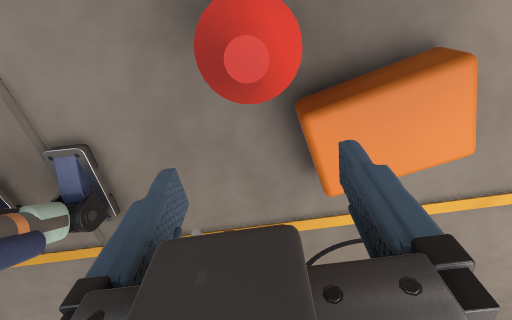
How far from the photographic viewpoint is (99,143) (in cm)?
45.1

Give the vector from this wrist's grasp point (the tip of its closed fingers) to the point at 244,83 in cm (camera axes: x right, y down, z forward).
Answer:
(-1.0, -6.5, 3.3)

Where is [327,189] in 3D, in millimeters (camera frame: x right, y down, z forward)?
(110, 45, 401)

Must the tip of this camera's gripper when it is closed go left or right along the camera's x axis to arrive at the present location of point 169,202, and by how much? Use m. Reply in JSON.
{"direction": "left", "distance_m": 0.048}

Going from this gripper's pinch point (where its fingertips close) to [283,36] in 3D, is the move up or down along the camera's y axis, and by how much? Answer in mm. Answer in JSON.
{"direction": "up", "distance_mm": 101}

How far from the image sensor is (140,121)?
1.411ft

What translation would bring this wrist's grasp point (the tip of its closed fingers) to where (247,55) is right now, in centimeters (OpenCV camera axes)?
(-0.7, -8.1, 2.3)

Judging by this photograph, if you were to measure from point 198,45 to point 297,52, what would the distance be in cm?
8.0

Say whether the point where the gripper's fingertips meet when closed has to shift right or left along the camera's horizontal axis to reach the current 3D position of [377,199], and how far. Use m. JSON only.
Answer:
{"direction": "right", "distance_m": 0.045}

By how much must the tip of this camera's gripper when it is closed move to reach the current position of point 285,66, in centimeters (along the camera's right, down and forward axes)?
(2.2, -8.3, 5.0)

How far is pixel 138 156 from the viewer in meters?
0.463

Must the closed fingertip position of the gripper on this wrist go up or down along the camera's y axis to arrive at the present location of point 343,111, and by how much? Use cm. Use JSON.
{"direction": "up", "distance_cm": 7.1}

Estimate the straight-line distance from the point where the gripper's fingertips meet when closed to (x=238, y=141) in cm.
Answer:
29.4

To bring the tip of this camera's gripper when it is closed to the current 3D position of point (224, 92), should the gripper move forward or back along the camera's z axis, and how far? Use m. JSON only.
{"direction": "forward", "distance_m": 0.068}

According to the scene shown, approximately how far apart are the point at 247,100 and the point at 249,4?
0.073 metres

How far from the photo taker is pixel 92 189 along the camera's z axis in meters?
0.453

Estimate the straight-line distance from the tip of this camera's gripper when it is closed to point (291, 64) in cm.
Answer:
10.6

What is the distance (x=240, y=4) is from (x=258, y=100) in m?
0.075

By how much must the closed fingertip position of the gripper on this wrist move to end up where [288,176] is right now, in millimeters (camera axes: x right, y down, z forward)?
(58, 22, 326)

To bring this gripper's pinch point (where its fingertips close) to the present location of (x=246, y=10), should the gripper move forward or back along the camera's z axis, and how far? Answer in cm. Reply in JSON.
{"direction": "forward", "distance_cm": 2.9}
